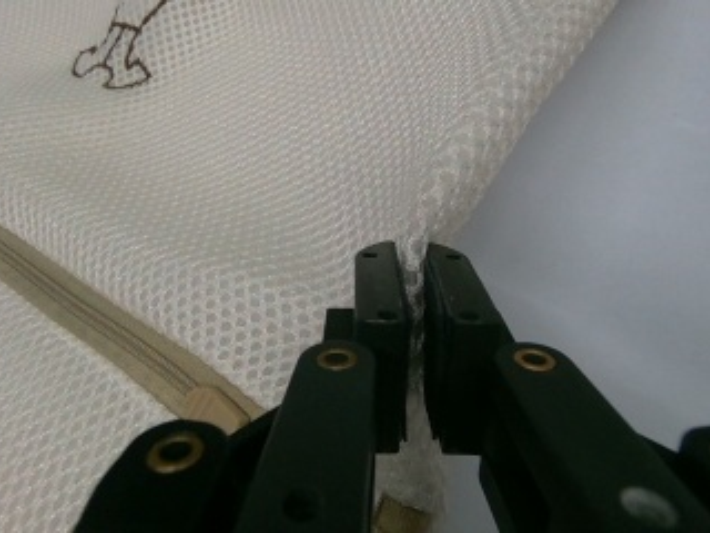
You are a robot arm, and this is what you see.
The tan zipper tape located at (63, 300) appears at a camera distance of 6.0 inches.
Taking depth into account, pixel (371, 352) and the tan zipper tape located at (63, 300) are 4.7 inches apart.
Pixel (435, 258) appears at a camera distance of 3.8 inches.
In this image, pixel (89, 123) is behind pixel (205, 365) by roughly 3.4 inches.
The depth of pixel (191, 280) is 5.3 inches.
